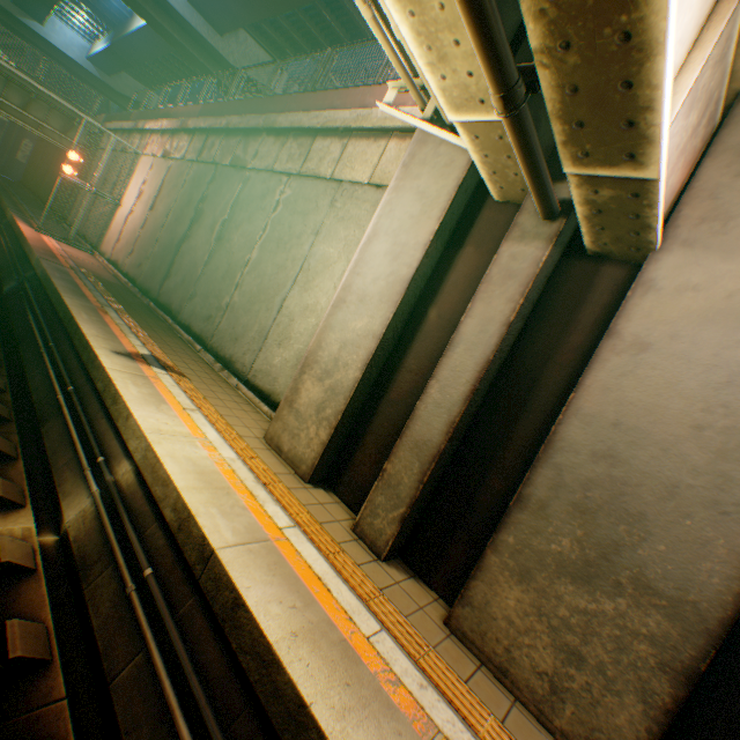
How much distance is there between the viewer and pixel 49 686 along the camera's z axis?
9.22 ft

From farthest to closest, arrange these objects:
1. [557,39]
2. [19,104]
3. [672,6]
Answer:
[19,104] > [557,39] > [672,6]

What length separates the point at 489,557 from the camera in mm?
3637

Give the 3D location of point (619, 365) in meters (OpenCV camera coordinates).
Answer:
(2.28, -0.04, 3.38)

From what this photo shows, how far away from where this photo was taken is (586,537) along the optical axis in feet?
10.6

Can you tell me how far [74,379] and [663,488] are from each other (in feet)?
26.4

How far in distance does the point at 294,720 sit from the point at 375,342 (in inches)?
150

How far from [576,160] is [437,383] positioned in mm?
2482

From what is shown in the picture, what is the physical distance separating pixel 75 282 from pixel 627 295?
12182 mm

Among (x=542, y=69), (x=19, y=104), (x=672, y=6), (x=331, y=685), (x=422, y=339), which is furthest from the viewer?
(x=19, y=104)

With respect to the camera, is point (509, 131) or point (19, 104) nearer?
point (509, 131)

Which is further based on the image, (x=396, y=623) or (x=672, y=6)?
(x=396, y=623)

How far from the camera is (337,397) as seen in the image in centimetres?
527

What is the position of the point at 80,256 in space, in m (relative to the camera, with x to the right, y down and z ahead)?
(-11.27, -4.43, 14.39)

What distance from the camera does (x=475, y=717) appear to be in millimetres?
2828

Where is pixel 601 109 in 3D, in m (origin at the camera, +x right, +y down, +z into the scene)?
(1.42, -1.60, 2.27)

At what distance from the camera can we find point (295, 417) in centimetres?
566

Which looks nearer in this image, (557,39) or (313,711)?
(557,39)

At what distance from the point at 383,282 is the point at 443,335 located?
117 cm

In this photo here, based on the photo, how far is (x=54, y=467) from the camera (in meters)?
4.93

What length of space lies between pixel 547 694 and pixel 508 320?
342 cm

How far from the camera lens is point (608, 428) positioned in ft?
10.9

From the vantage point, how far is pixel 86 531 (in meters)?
4.09
